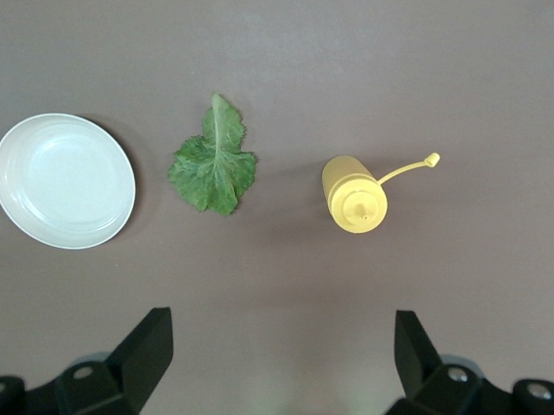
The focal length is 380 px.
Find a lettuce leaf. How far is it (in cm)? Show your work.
Pixel: (214, 163)
Edges: (189, 204), (243, 123)
Apparent span = √((243 - 189)² + (204 - 123)²) = 97 px
Physical span ≈ 14.5 cm
Distance from the camera = focal length × physical span / apparent span = 380 × 14.5 / 97 = 56.8 cm
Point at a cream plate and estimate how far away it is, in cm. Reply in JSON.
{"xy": [65, 181], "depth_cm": 55.6}
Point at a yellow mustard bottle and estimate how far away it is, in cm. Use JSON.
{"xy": [356, 195], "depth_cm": 40.1}
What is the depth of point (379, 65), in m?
0.536
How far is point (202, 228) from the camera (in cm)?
58.3
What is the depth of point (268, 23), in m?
0.521
